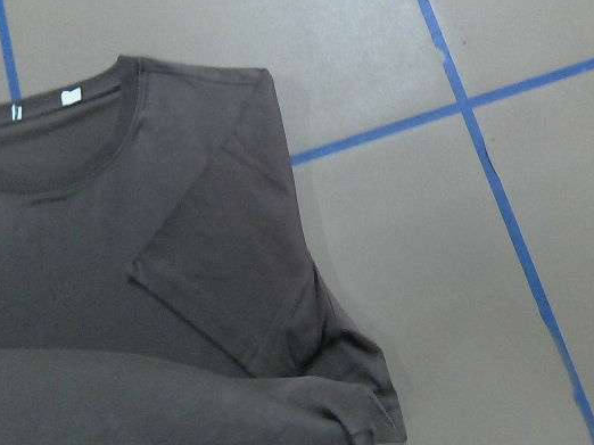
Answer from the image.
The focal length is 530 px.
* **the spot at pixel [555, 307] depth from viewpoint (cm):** 42
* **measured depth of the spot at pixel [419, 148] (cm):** 46
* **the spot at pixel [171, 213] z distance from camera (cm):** 47
